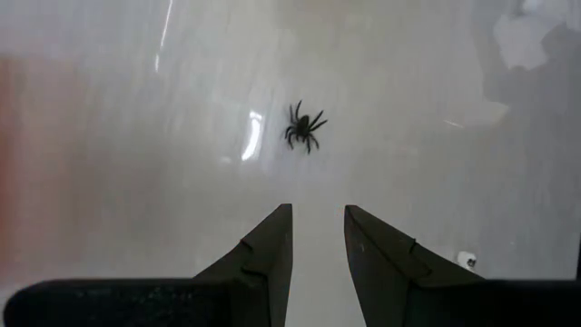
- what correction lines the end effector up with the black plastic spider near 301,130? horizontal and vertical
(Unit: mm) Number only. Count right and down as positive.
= -4, -10
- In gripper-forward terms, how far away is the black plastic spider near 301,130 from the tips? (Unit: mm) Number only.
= 103
